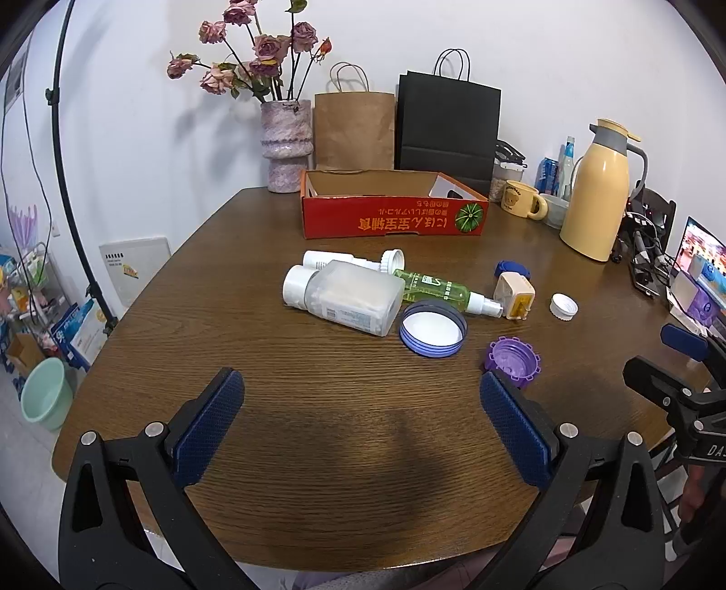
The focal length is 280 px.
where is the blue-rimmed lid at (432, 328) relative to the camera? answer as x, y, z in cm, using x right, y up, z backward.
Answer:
(7.1, -4.0, -27.0)
